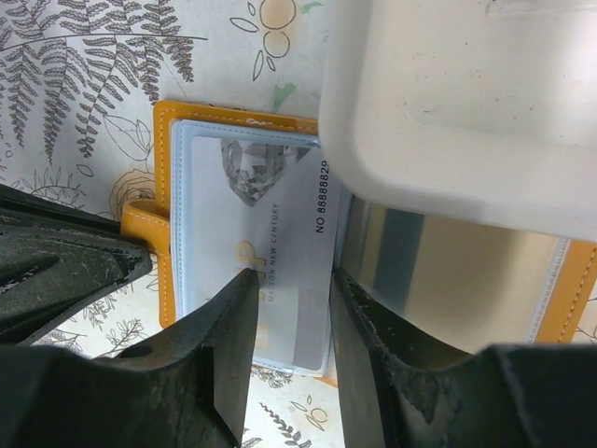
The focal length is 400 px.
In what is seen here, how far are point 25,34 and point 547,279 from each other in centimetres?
22.4

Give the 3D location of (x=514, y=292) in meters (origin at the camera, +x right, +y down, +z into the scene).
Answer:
(0.073, 0.023, 0.136)

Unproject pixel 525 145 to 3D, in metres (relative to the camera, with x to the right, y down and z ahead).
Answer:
(0.064, -0.022, 0.114)

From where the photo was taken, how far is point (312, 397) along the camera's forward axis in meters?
0.18

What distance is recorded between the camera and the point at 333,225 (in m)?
0.14

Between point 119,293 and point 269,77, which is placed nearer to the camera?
point 269,77

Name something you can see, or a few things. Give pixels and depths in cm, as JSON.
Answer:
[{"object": "grey credit card", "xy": [293, 233], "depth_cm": 14.1}, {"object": "tan card", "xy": [465, 271], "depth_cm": 13.8}]

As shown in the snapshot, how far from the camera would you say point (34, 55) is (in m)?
0.17

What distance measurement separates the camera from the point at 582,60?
109 mm

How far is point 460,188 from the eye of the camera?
74 mm

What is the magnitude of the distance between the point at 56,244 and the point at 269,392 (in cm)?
10.9

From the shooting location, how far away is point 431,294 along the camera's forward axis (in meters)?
0.14

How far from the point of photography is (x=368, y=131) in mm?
79

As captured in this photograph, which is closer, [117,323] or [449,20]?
[449,20]

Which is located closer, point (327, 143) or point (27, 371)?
point (27, 371)

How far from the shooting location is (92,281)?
0.506ft

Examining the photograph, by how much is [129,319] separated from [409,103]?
16.3cm

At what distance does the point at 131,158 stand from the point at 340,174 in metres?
0.12
